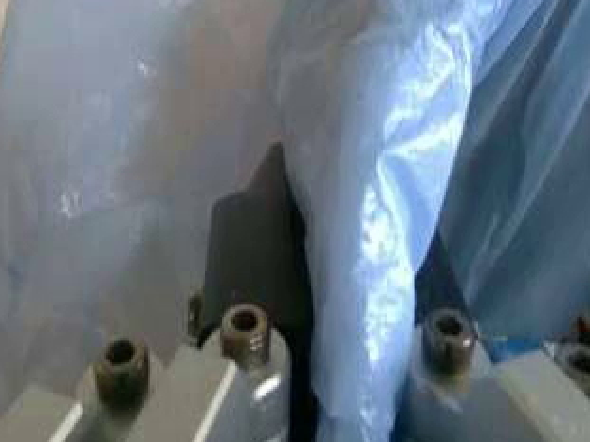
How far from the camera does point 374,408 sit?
99mm

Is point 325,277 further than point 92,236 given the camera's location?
No

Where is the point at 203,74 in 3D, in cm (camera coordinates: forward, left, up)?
(16.9, 2.5, 3.0)

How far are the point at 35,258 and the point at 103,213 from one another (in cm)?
2.1

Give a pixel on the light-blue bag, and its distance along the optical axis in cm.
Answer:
[228, 65], 16.8 cm

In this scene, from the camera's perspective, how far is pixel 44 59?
0.551 ft

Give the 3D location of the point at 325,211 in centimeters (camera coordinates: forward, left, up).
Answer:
(10.3, -0.5, 0.1)

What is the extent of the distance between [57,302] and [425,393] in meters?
0.102

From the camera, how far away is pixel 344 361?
0.323 ft

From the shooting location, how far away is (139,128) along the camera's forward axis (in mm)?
166

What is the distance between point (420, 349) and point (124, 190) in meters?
0.091

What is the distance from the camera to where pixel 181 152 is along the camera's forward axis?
0.165 meters

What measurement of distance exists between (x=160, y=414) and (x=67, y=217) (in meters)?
0.094

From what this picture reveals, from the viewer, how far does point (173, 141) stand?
16.6 cm

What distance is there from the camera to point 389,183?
10.3 centimetres

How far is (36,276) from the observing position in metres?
0.162

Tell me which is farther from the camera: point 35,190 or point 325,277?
point 35,190
